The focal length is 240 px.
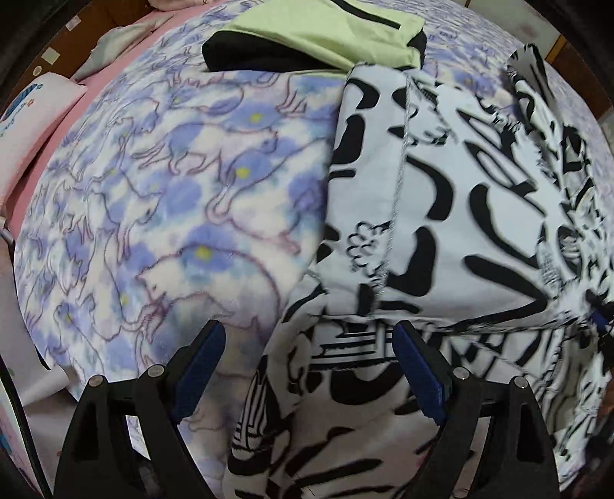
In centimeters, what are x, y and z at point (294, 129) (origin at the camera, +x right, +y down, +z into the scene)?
(-1.0, -11.5, 18.9)

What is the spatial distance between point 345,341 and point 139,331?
167mm

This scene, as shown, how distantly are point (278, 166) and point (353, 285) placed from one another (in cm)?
11.2

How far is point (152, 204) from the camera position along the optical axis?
0.575ft

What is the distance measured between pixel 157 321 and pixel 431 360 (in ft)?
0.61

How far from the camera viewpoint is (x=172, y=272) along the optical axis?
0.17 metres

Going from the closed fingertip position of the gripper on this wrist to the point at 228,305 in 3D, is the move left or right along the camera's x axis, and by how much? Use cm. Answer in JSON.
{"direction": "left", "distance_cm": 5.4}

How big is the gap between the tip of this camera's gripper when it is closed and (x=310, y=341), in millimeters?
22

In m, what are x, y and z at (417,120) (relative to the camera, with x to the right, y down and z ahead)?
(0.093, -0.114, 0.156)

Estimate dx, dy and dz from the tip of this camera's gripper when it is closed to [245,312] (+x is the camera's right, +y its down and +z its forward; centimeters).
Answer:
(-4.2, 0.3, 2.7)

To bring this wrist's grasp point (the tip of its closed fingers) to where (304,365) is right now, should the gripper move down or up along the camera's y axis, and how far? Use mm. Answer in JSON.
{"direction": "down", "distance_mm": 34}

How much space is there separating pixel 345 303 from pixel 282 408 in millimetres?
82

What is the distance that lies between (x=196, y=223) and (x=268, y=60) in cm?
20.4

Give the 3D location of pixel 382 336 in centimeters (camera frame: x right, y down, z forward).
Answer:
(4.9, 5.0, 14.1)

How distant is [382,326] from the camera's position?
14.2 cm

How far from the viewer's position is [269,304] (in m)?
0.16

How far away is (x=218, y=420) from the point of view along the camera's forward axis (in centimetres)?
14.2

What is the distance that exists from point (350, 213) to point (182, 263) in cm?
13.1

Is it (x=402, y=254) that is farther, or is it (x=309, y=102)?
(x=309, y=102)

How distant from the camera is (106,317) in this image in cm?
16.2

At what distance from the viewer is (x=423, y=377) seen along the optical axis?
74 mm

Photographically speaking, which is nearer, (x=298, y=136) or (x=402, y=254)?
(x=402, y=254)

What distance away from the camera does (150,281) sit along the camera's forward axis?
16.4 centimetres

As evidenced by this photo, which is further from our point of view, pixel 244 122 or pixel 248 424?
pixel 244 122

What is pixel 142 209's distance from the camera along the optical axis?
0.18 m
